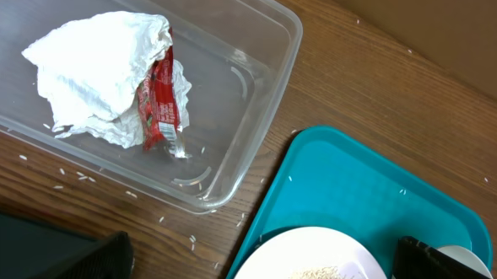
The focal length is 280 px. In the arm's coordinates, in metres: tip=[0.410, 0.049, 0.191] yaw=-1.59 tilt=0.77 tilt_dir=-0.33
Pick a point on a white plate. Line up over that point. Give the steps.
White plate: at (309, 247)
Spot straight below the gripper: (206, 231)
Offset right in the picture ≈ 0.105 m
Offset up in the picture ≈ -0.015 m
Picture right, in the arm's axes = (cos(yaw), sin(yaw)) = (cos(-1.59), sin(-1.59)) = (-0.019, -1.000)
Picture up, in the arm's axes = (-sin(yaw), cos(yaw)) = (1.000, -0.019)
Move = offset right · picture right + offset up · picture up = 0.105 · (-0.019, -1.000) + (-0.015) · (1.000, -0.019) = (-0.017, -0.105) m
New position = tip + move = (0.410, 0.049) + (-0.017, -0.105) = (0.393, -0.056) m
Distance to move = √((-0.017)² + (-0.105)²) = 0.106 m
Lined up before the move (within 0.02 m)? 0.106 ≥ 0.02, so no
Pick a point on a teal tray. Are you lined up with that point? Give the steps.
Teal tray: at (341, 195)
Spot straight below the gripper: (206, 231)
Offset right in the picture ≈ 0.155 m
Offset up in the picture ≈ 0.043 m
Picture right, in the arm's axes = (cos(yaw), sin(yaw)) = (cos(-1.59), sin(-1.59)) = (-0.019, -1.000)
Picture up, in the arm's axes = (-sin(yaw), cos(yaw)) = (1.000, -0.019)
Move = offset right · picture right + offset up · picture up = 0.155 · (-0.019, -1.000) + 0.043 · (1.000, -0.019) = (0.040, -0.156) m
New position = tip + move = (0.410, 0.049) + (0.040, -0.156) = (0.450, -0.107) m
Distance to move = √(0.040² + (-0.156)²) = 0.161 m
Lined up (within 0.02 m)? 0.161 ≥ 0.02, so no
